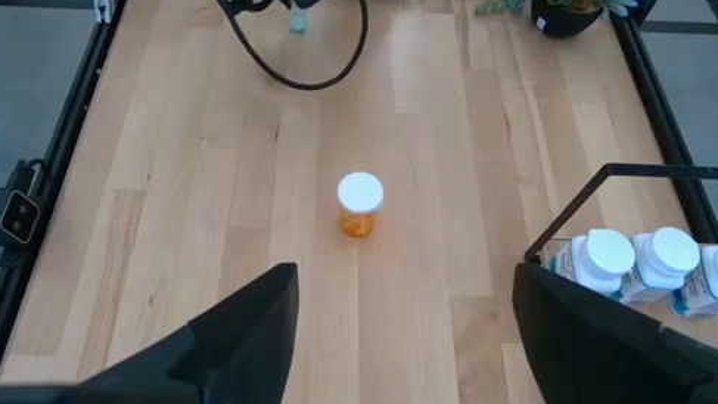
**Question:** The spot at column 640, row 68 is how far from the camera? Use inches.
**Answer:** 25.8 inches.

**Question:** Next: the spot at column 252, row 121 or the spot at column 670, row 308, which is closer to the camera?
**Answer:** The spot at column 670, row 308.

**Question:** Range to the spot at column 272, row 387? Use inches.
**Answer:** 3.4 inches.

**Question:** The spot at column 450, row 185 to the spot at column 273, row 106, how far? Use inches.
**Answer:** 9.4 inches.

**Question:** Would you say the spot at column 273, row 106 sits under 50 inches away from the camera? (Y/N)
**Answer:** Y.

**Question:** From the camera, how far is the spot at column 162, row 174? Use inches.
**Answer:** 21.4 inches.

**Question:** What depth does the camera see the spot at column 450, row 185 at? Use inches.
**Answer:** 22.0 inches.

